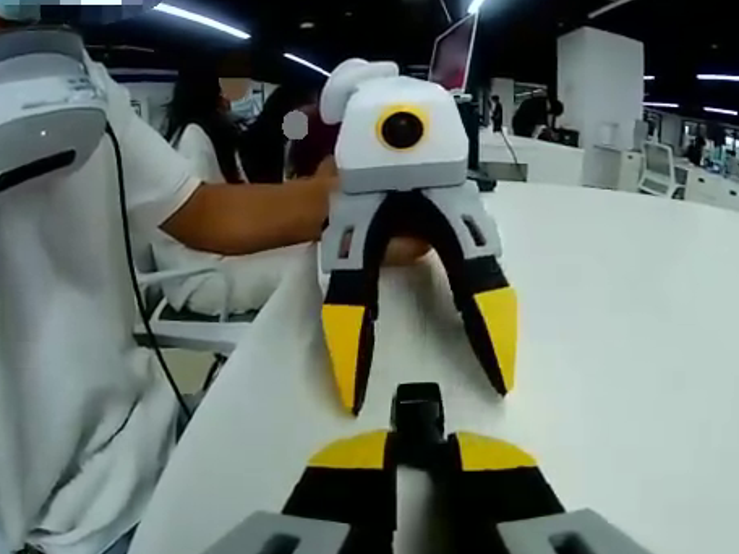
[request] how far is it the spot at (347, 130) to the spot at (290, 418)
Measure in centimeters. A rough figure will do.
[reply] Approx. 15 cm.
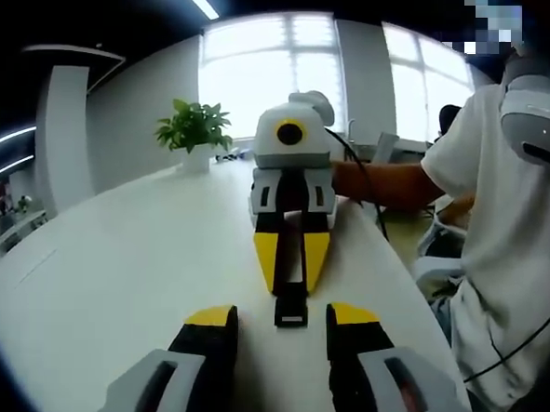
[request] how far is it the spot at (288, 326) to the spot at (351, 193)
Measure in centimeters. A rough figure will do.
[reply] Approx. 24 cm.
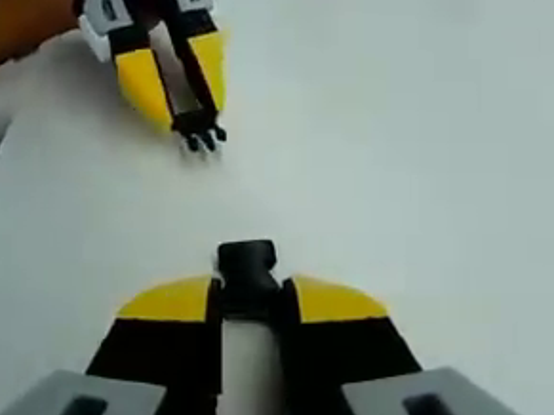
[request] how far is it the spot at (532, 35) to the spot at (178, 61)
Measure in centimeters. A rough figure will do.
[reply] Approx. 41 cm.
